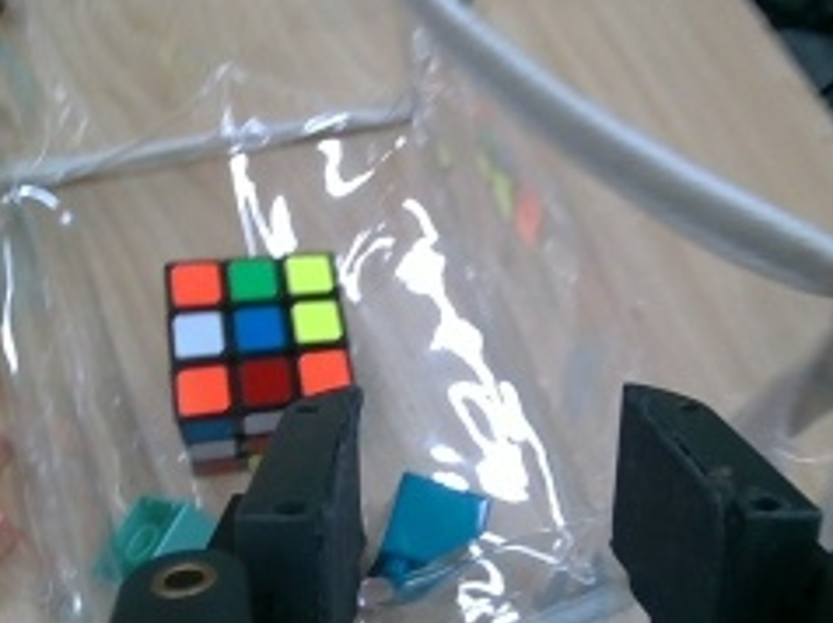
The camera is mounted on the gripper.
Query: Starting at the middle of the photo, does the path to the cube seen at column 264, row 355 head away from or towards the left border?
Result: towards
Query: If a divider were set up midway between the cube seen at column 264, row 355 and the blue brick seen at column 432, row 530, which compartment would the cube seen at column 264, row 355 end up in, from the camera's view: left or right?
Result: left
